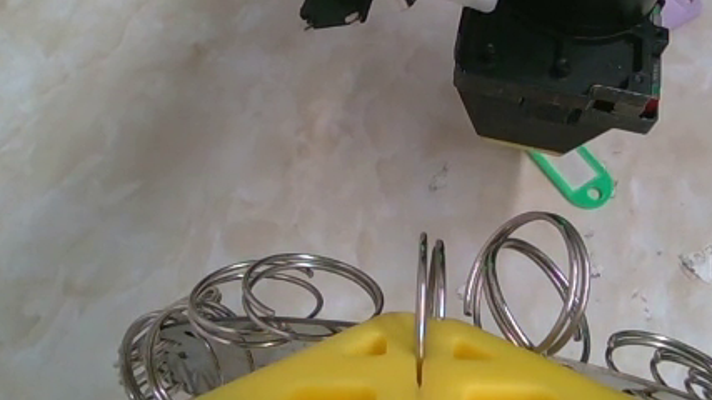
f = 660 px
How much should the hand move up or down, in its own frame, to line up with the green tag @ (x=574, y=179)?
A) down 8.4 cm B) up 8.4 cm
A
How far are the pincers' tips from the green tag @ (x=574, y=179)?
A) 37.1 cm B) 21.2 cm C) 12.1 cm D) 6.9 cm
B
